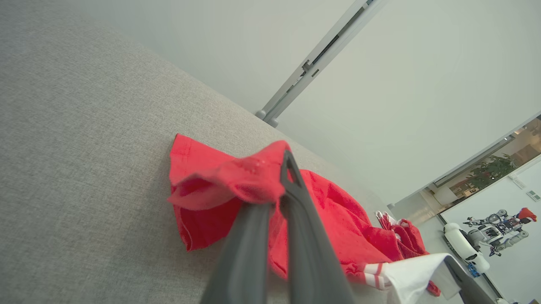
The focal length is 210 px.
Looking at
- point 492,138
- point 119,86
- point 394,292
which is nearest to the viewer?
point 394,292

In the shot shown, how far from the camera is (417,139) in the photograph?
0.994 metres

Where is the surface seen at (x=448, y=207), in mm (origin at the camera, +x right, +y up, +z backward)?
(3220, -1016, -3671)

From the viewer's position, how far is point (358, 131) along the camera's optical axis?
37.45 inches

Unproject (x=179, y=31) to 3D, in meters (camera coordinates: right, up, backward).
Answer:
(-0.290, 0.384, -0.640)

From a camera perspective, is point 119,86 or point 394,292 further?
point 119,86

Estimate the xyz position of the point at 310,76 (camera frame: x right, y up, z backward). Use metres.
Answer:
(0.152, 0.286, -0.776)

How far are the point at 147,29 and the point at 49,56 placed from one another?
531 millimetres

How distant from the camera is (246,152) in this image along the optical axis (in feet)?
1.063

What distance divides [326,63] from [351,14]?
0.168 metres

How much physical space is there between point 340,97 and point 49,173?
0.860 metres

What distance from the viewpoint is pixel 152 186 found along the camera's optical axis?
0.633ft

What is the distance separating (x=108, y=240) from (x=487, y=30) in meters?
1.183

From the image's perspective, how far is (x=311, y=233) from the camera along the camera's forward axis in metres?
0.064

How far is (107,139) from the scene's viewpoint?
19.1cm

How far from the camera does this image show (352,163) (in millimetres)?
1074

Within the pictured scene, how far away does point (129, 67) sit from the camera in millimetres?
278

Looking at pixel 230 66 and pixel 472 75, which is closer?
pixel 230 66

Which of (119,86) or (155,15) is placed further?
(155,15)

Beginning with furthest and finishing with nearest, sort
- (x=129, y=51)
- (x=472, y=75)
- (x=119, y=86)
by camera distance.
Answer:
(x=472, y=75) > (x=129, y=51) > (x=119, y=86)

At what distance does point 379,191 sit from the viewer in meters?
1.216

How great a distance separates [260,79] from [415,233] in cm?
66.7

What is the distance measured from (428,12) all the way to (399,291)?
86.4cm
